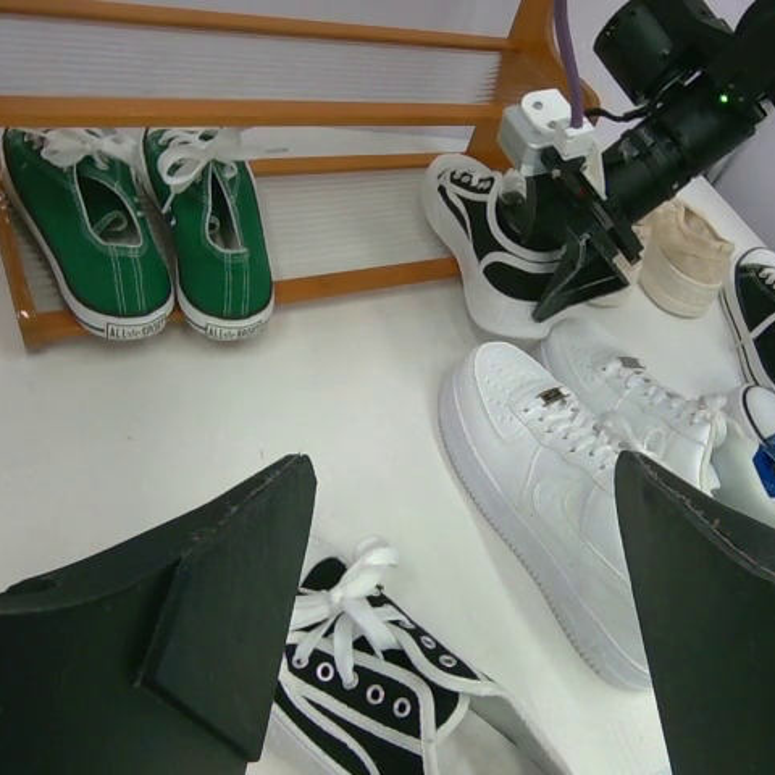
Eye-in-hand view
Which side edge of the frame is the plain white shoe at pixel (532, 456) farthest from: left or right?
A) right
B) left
B)
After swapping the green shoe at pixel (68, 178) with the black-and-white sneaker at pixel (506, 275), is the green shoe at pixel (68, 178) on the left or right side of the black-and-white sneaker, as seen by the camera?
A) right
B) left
A)
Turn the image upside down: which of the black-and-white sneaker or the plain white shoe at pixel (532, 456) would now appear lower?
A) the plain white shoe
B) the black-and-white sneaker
B)
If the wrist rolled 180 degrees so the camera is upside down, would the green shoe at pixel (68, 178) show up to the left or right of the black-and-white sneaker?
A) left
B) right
B)
